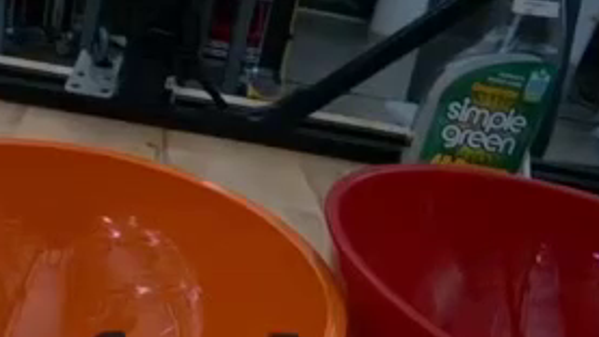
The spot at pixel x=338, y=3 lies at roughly 227.8 in from the camera.
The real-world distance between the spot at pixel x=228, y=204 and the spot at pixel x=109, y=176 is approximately 2.5 in.
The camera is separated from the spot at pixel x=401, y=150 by 31.8 in.
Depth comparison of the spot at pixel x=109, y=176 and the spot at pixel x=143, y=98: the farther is the spot at pixel x=143, y=98.
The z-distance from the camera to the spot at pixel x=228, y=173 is 25.8 in.
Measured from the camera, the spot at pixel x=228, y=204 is 13.2 in away.
